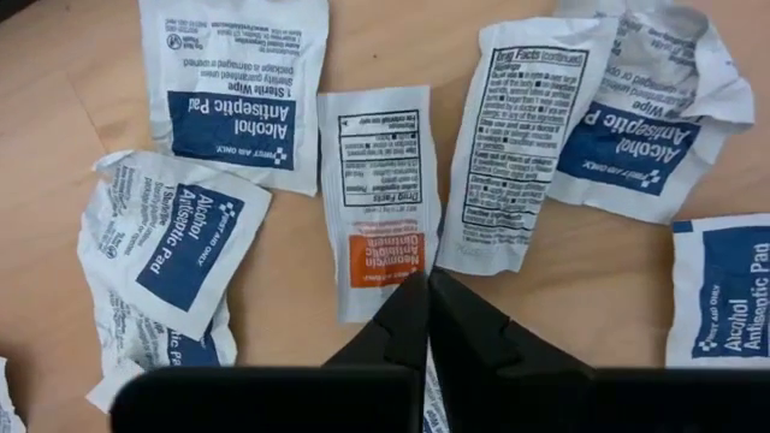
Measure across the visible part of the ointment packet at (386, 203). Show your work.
Actual size: about 3.0 cm
Edges: (325, 209), (438, 199)
Size in the image = sqrt((438 - 325)^2 + (209 - 199)^2) = 113 px
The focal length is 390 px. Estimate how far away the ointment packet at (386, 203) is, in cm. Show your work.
Distance from the camera = focal length * actual size / size in the image = 390 * 3.0 / 113 = 10.4 cm
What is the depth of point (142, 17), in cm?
10.2
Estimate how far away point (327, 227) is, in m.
0.11
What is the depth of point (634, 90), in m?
0.09
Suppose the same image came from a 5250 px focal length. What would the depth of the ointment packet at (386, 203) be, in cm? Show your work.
Distance from the camera = focal length * actual size / size in the image = 5250 * 3.0 / 113 = 139.4 cm
